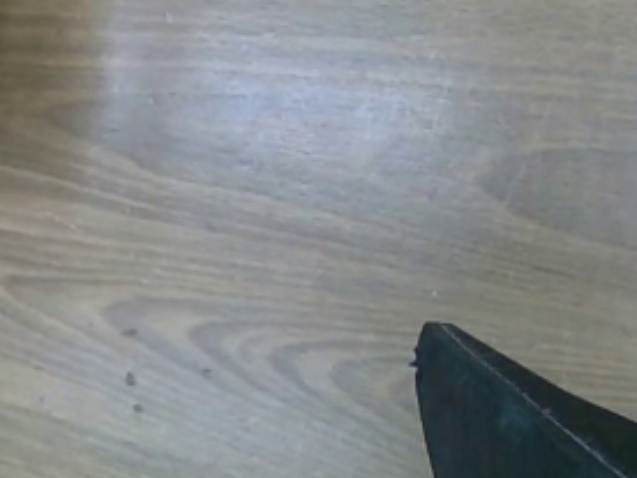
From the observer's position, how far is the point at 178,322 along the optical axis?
0.310m

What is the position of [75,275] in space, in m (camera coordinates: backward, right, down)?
(-0.322, -0.089, 0.014)

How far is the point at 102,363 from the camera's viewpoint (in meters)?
0.319

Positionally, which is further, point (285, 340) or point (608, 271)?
point (285, 340)

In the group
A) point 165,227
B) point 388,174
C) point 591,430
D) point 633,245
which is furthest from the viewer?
point 165,227

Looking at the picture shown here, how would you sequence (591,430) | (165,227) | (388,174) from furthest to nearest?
(165,227) > (388,174) > (591,430)

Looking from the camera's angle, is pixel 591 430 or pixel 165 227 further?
pixel 165 227

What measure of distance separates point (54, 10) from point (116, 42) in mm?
30

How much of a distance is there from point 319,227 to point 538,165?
69mm

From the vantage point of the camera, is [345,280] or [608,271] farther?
[345,280]

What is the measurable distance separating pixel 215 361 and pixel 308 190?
0.066 meters

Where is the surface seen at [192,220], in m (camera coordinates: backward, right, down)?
(-0.308, -0.043, -0.006)

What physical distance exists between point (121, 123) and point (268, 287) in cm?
8.0

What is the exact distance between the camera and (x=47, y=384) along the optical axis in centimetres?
32.6

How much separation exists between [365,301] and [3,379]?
144 mm

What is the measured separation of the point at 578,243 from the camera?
27.1 cm

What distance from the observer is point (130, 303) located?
31.6cm

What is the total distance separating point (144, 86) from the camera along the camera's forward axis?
0.314 meters

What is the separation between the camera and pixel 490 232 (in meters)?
0.279

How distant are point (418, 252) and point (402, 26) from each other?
0.070 meters

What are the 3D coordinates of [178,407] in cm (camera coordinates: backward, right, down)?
(-31.0, -4.8, 5.8)

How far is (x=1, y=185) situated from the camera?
13.10 inches

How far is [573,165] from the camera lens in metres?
0.272
